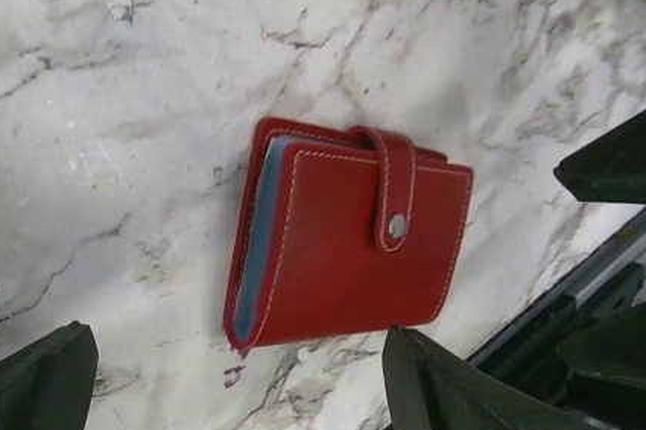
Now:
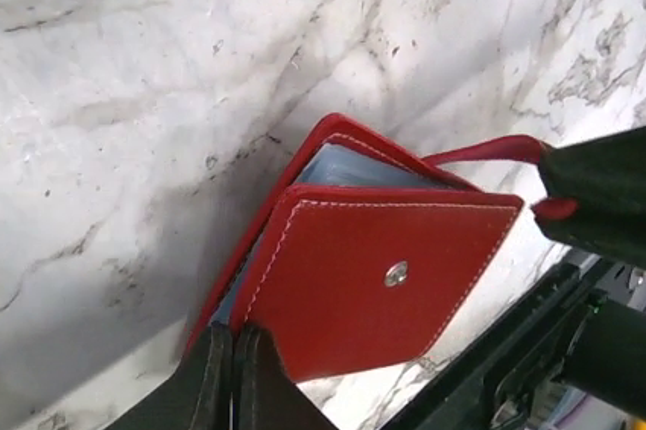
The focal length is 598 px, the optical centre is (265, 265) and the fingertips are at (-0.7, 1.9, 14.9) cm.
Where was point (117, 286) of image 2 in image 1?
[144, 265]
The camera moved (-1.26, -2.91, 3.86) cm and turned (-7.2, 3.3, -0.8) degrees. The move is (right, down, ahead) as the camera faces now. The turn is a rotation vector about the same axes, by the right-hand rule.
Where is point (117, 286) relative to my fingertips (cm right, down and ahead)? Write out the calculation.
In image 1: (144, 265)
Lens distortion: small
With the camera's turn undone = (144, 265) rotated by (7.2, -3.3, 0.8) degrees = (107, 187)
Parallax in y = 187 - 286 = -99 px
Pixels from centre = 187 - 265 = -78 px
Depth = (focal length · move down - pixels from centre · move ahead) / parallax = (598 · (-2.91) - (-78) · 3.86) / (-99) = (-1740.18 - (-301.08)) / (-99) = -1439.1 / (-99) = 14.5 cm
Right of the camera = (x - centre x) · depth / focal length = (117 - 265) · 14.5 / 598 = -3.6 cm
Down from the camera = (y - centre y) · depth / focal length = (286 - 265) · 14.5 / 598 = 0.5 cm
Offset = (right, down, depth) - fingertips = (-3.6, 0.5, 14.5) - (-0.7, 1.9, 14.9) = (-2.9, -1.4, -0.4) cm
Between the fingers? maybe
